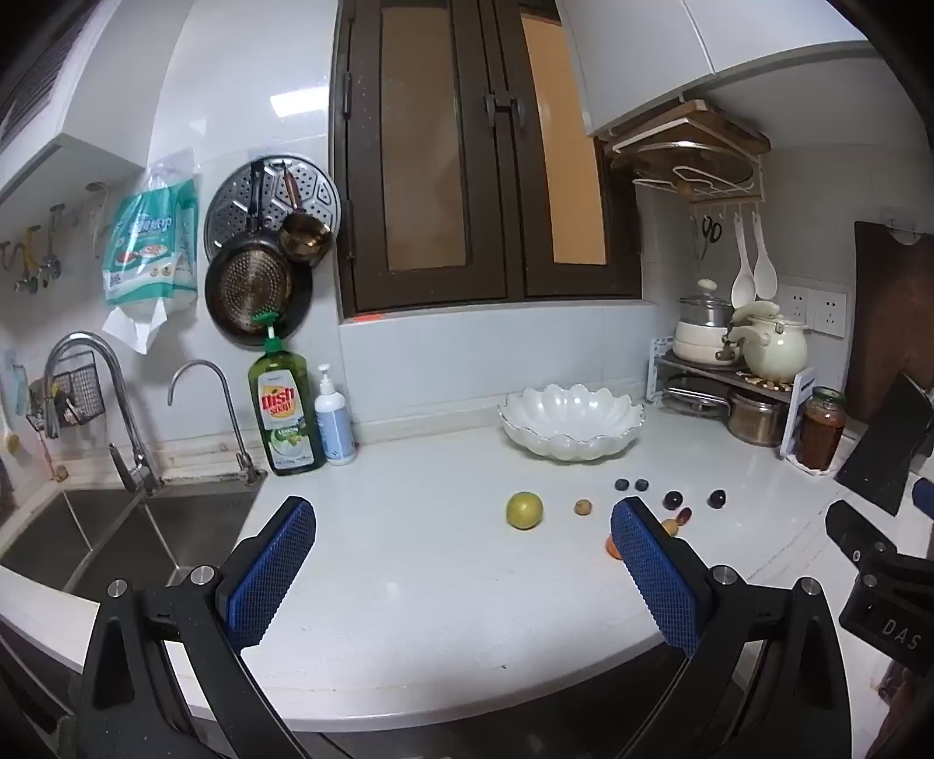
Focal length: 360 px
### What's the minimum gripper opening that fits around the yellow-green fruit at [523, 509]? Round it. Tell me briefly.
Close to 5 cm.

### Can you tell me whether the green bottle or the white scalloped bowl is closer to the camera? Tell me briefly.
Closer: the green bottle

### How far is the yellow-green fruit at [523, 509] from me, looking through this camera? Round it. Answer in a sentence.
Its depth is about 43 cm.

